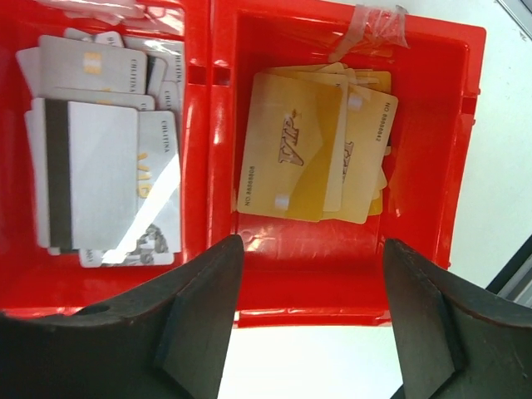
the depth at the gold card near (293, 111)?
8.6 inches

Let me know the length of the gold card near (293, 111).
3.3 inches

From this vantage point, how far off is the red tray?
9.8 inches

